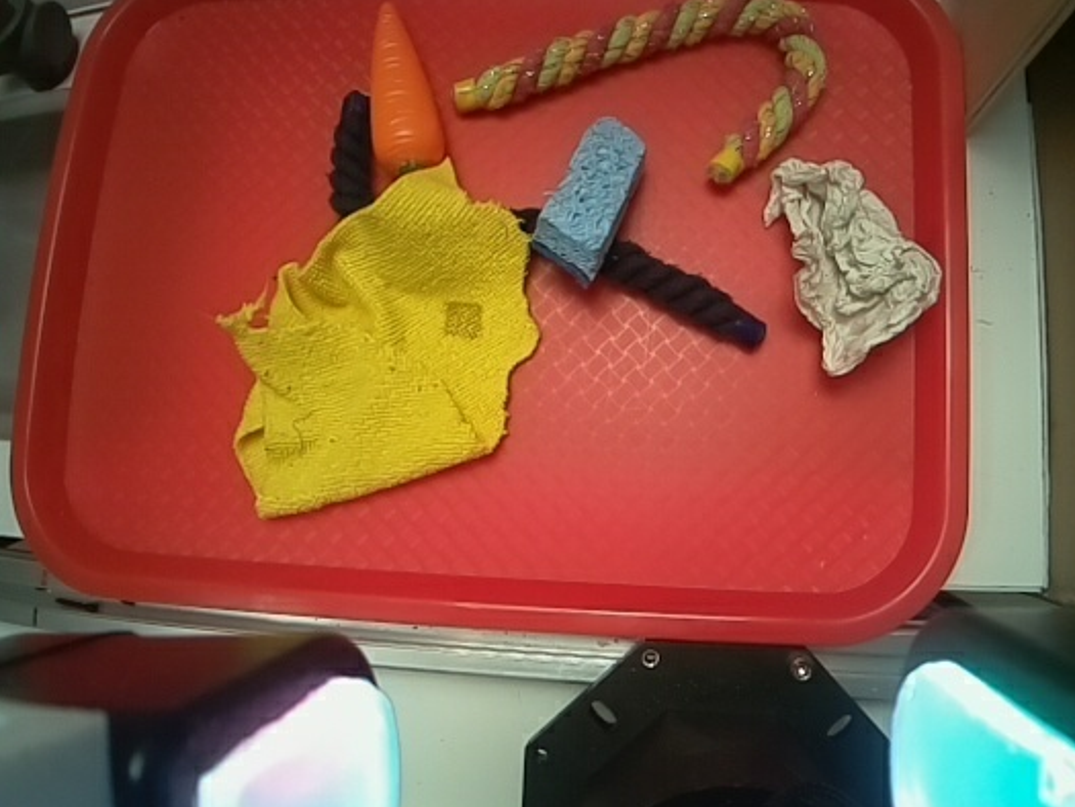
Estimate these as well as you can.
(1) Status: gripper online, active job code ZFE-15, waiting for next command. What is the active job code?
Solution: ZFE-15
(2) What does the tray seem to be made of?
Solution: Red plastic
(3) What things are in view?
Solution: A red tray holds a carrot, a yellow cloth, a blue sponge, a dark rope, a multicoloured rope and a crumpled off-white item, with gripper parts at the photo's edge.
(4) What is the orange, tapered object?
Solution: A carrot, possibly a toy
(5) What's the actual width across the blue sponge at <590, 197>, in mm?
Solution: ~27 millimeters.
